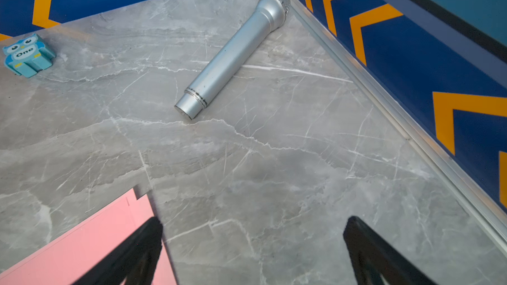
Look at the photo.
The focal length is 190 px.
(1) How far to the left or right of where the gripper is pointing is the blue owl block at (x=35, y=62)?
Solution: 331 mm left.
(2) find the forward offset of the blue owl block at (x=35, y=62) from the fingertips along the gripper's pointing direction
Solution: 222 mm.
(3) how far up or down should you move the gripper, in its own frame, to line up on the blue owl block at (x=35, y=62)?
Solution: 34 mm up.
